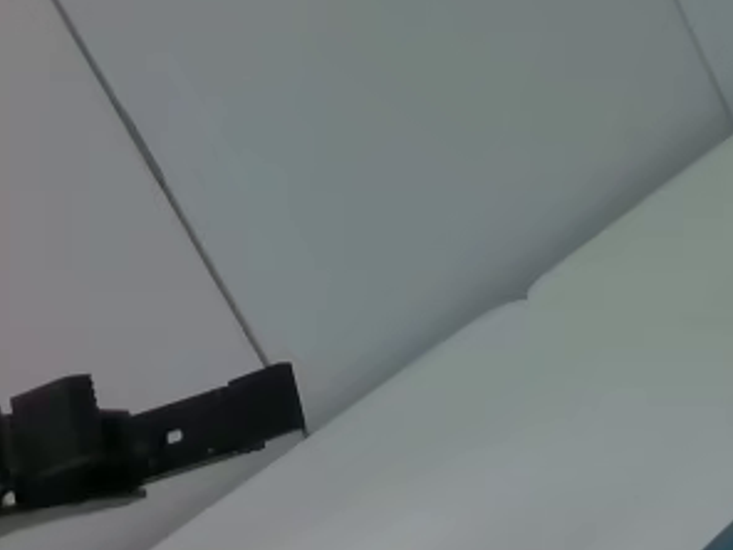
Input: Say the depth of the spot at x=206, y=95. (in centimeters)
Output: 90.8 centimeters
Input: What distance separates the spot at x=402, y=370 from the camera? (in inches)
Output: 38.3 inches
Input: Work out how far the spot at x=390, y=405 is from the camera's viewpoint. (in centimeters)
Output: 91.4 centimeters
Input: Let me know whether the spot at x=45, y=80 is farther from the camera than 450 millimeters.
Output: yes
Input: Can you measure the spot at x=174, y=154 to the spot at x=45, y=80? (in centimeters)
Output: 8.6 centimeters
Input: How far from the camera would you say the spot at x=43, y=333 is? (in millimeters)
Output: 888 millimeters
